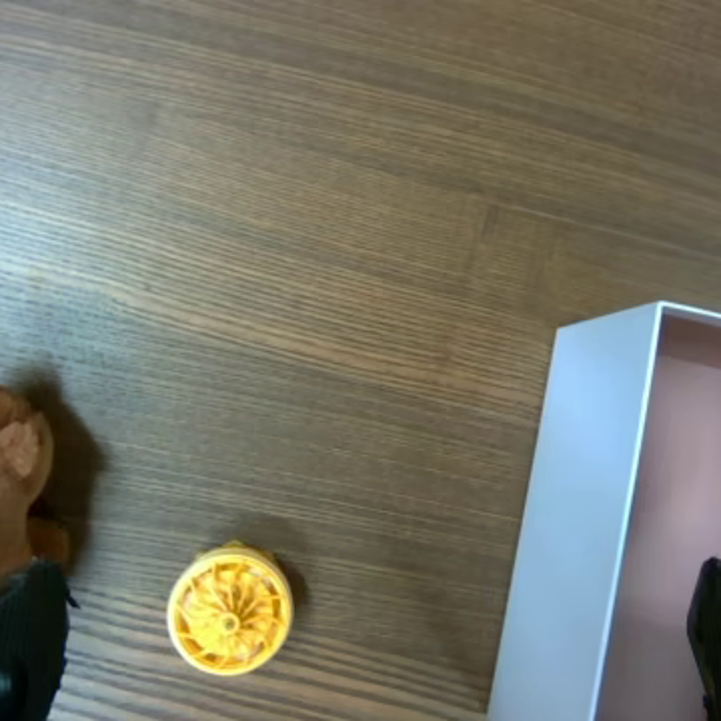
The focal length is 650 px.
Swiping the yellow disc-shaped toy toward the gripper: left or right, from the camera's view?
=> right
If the yellow disc-shaped toy gets towed away from the middle of the image, which side goes last, right or left?
=> right
